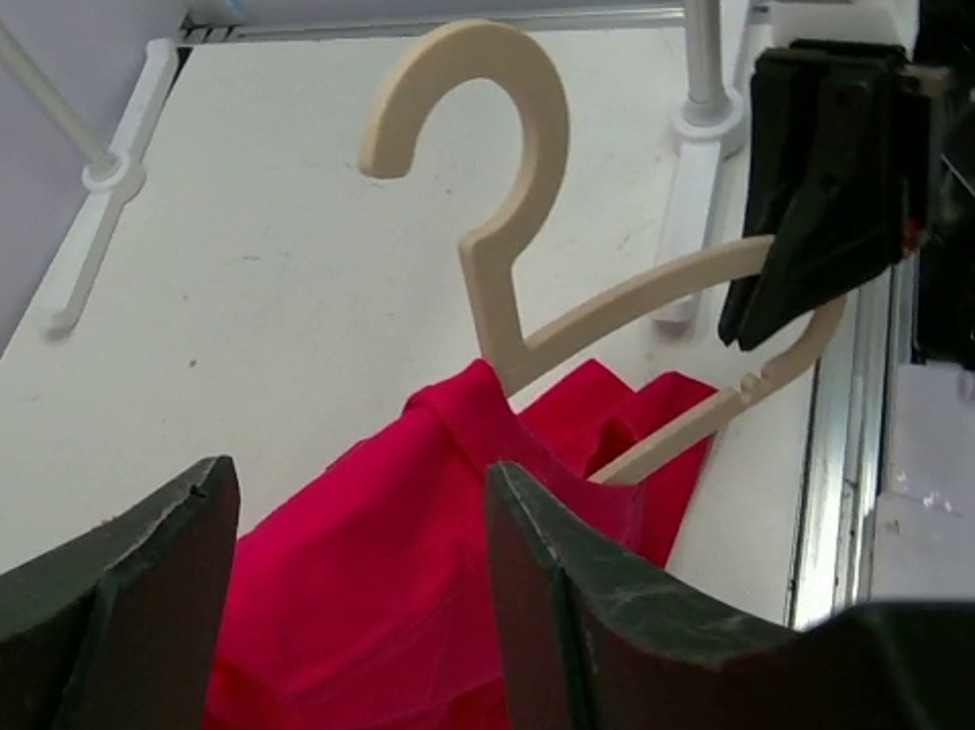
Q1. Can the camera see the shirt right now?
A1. Yes.

